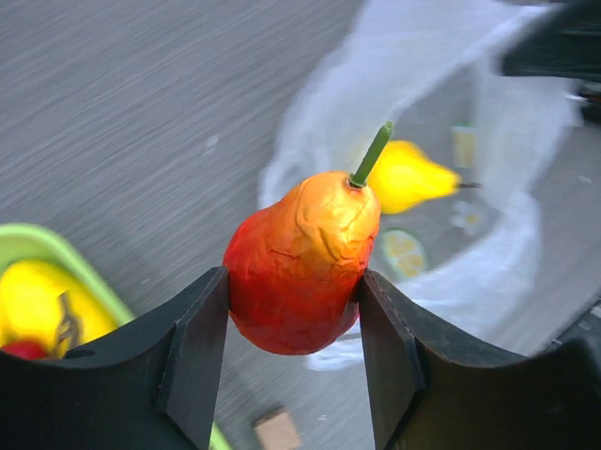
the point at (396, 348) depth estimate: 9cm
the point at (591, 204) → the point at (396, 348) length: 48cm
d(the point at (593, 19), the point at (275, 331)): 23cm
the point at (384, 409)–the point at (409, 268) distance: 33cm
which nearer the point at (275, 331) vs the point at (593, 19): the point at (275, 331)
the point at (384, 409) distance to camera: 10cm
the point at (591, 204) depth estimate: 45cm
